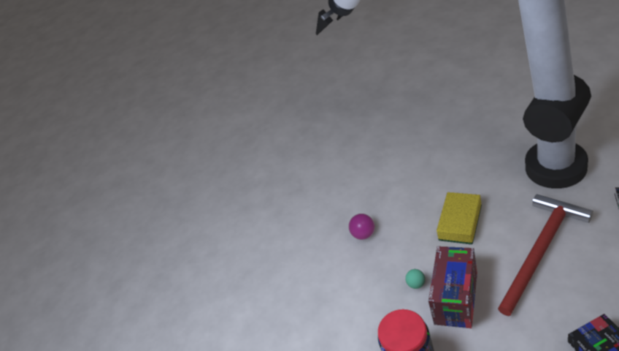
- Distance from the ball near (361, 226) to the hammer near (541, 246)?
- approx. 35.4 centimetres
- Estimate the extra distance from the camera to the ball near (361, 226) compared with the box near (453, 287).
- approx. 19.9 centimetres
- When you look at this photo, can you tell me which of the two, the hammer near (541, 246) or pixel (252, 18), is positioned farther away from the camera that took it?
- pixel (252, 18)
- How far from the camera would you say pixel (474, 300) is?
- approx. 107.4 centimetres
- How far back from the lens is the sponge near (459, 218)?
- approx. 118.5 centimetres
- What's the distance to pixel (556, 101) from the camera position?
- approx. 108.3 centimetres
